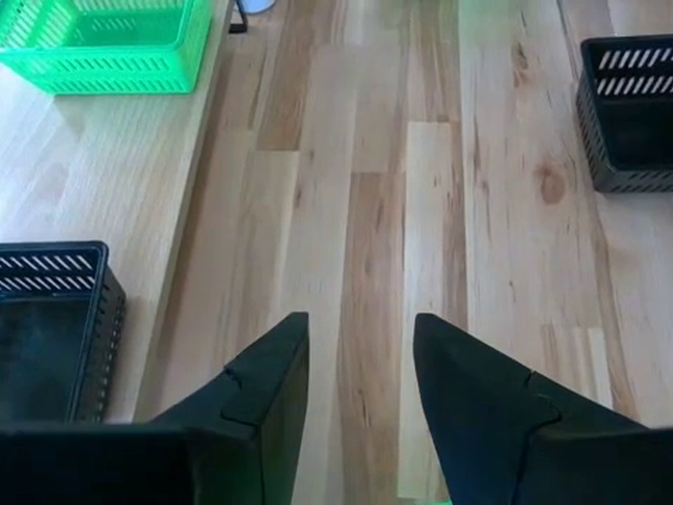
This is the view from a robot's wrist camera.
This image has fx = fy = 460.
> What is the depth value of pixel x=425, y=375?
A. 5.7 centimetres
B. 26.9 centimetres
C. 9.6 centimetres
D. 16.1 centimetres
C. 9.6 centimetres
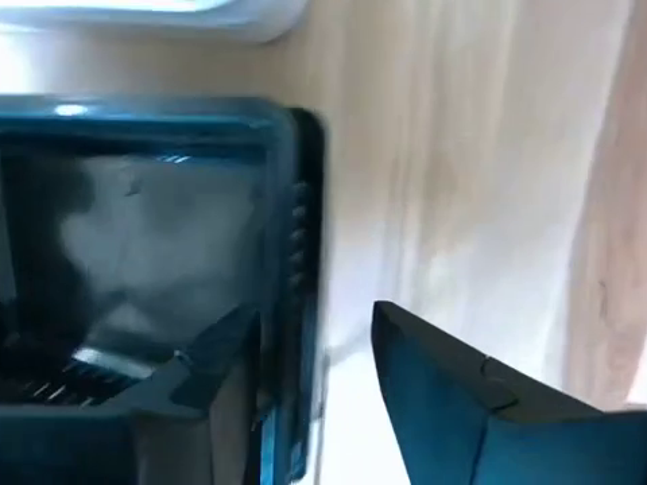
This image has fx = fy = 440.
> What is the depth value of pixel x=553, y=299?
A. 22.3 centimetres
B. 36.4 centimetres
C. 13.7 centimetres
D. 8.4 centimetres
A. 22.3 centimetres
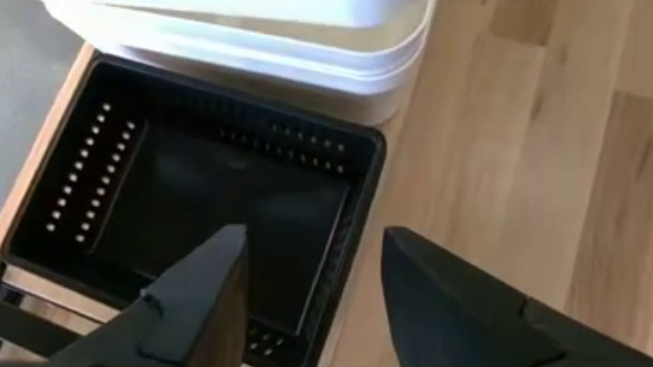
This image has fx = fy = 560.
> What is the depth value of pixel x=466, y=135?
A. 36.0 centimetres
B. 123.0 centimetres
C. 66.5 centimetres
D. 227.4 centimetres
A. 36.0 centimetres
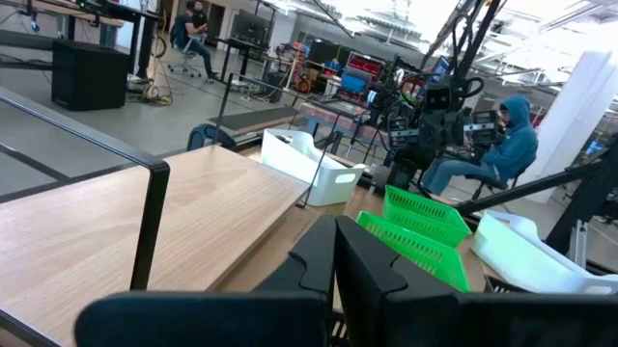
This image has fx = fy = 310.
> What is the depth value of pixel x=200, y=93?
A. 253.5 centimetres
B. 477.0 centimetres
B. 477.0 centimetres
